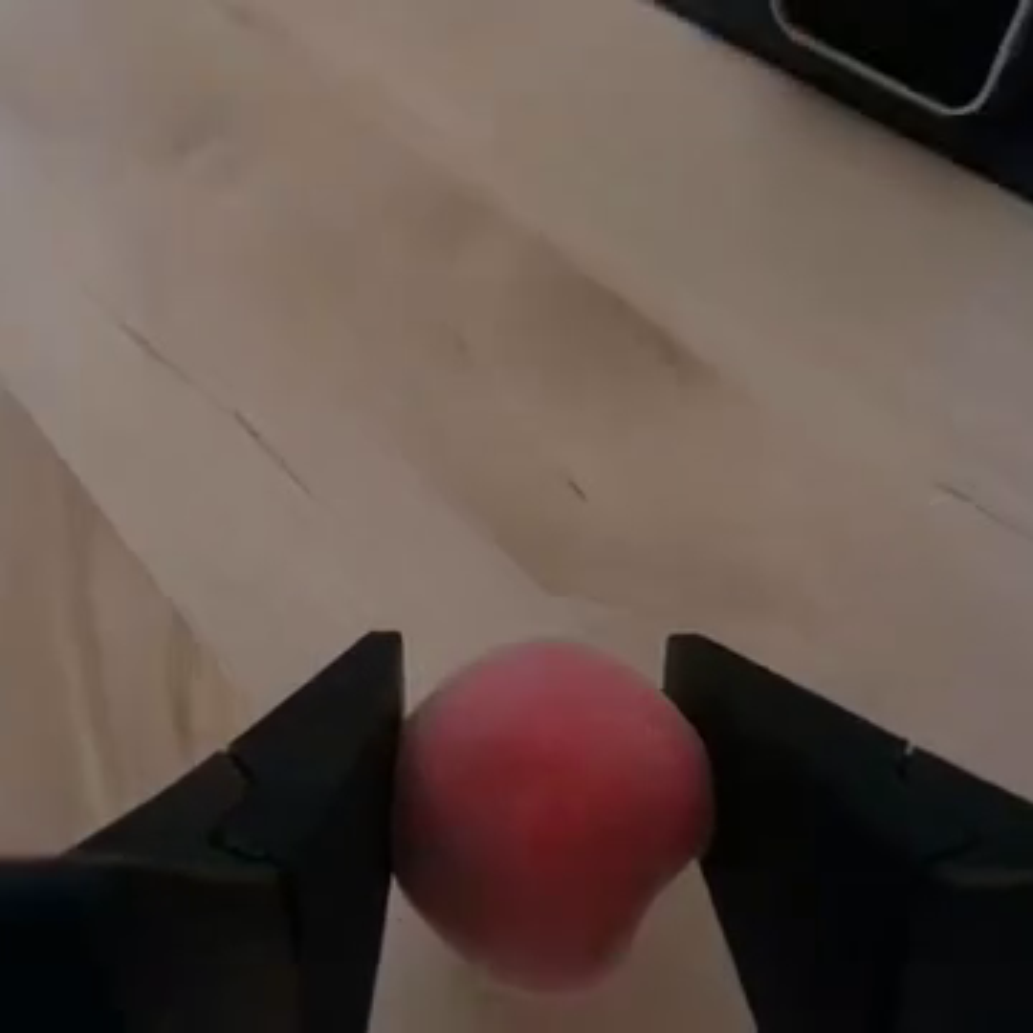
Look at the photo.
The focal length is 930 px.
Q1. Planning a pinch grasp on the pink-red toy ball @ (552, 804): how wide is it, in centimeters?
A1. ~2.9 cm.

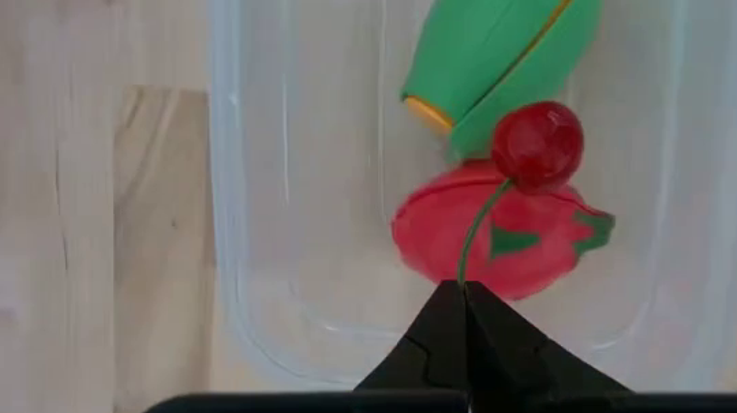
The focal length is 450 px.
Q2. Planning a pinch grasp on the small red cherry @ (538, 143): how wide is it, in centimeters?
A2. ~2.5 cm.

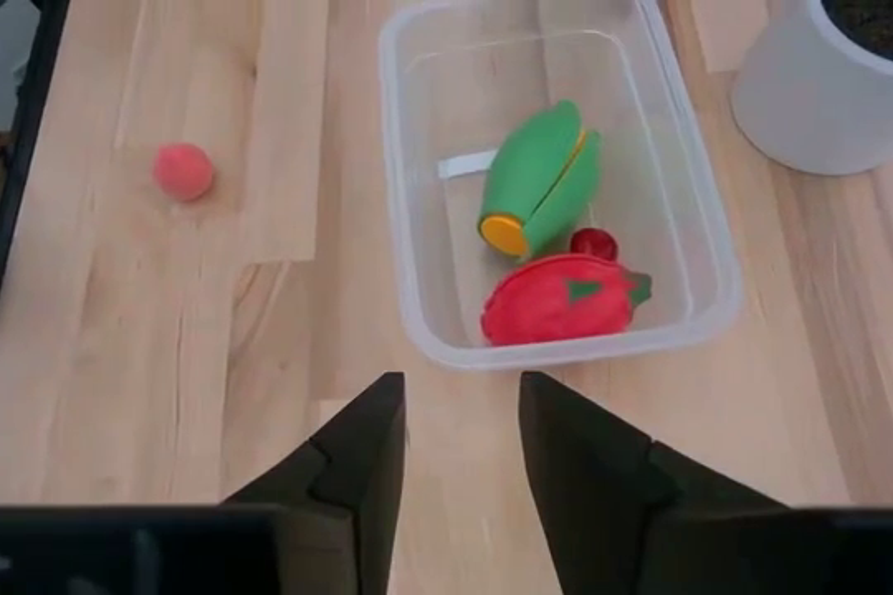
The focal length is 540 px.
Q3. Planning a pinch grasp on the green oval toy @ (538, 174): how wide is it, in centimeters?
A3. ~5.0 cm.

